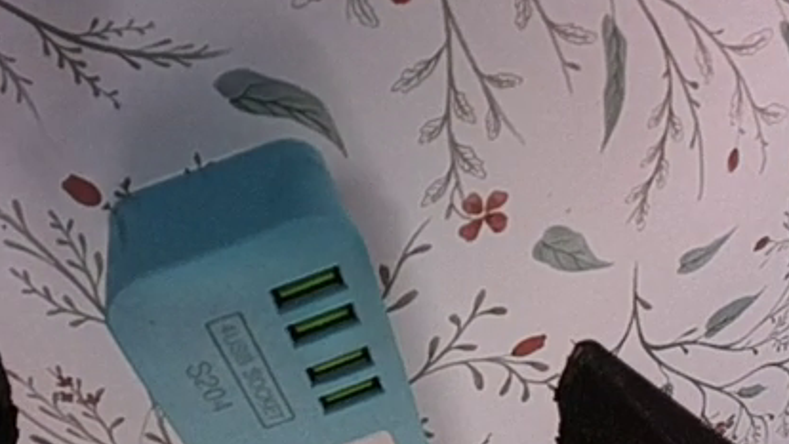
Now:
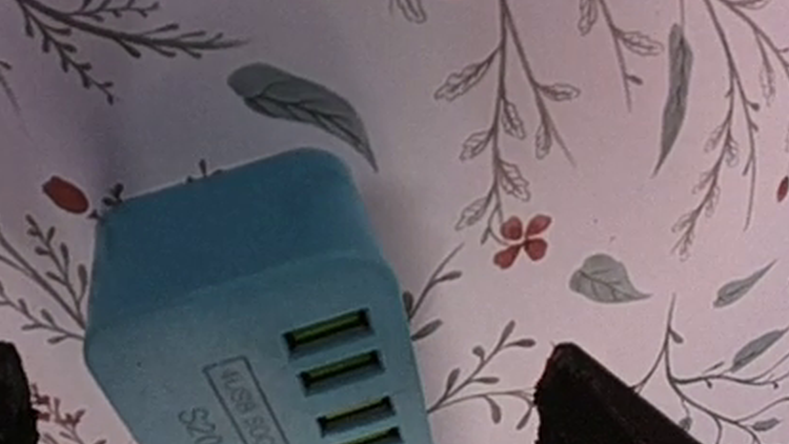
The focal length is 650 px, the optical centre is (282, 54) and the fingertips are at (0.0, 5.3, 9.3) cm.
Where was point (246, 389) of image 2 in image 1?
[243, 342]
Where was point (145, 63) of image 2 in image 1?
[145, 74]
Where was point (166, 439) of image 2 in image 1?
[178, 393]
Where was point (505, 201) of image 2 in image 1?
[464, 179]
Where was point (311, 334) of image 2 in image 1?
[295, 291]
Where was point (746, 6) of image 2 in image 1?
out of view
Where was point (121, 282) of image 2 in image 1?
[132, 256]
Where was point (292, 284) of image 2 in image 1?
[276, 247]
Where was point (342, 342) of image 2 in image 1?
[321, 297]
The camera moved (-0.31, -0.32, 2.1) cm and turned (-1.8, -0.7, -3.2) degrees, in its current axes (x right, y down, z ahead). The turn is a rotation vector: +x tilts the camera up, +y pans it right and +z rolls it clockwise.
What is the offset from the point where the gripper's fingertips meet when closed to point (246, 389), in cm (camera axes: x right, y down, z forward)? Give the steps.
In image 1: (243, 342)
Lens distortion: too large to triangulate
Depth ~ 9.3 cm
Right of the camera ~ -0.6 cm
Down from the camera ~ 5.3 cm
Offset = (right, down, depth) - fingertips = (-0.6, 5.3, 9.3) - (0.0, 5.3, 9.3) = (-0.6, 0.0, 0.0) cm
Would closing now pinch that exact spot? yes
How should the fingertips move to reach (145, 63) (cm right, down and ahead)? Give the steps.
In image 1: (145, 74)
Lens distortion: small
Without the rotation = (145, 74) rotated by (1.8, 0.7, 3.2) degrees = (153, 46)
Shift in y = 46 - 63 = -17 px
Pixels from centre = 46 - 54 = -8 px
Depth = (focal length * move down - pixels from centre * move ahead) / shift = (650 * (-0.32) - (-8) * 2.1) / (-17) = (-208 - (-16.8)) / (-17) = -191.2 / (-17) = 11.2 cm
Right of the camera = (x - centre x) * depth / focal length = (145 - 282) * 11.2 / 650 = -2.4 cm
Down from the camera = (y - centre y) * depth / focal length = (63 - 54) * 11.2 / 650 = 0.2 cm
Offset = (right, down, depth) - fingertips = (-2.4, 0.2, 11.2) - (0.0, 5.3, 9.3) = (-2.4, -5.1, 1.9) cm
Would closing now pinch that exact spot? no
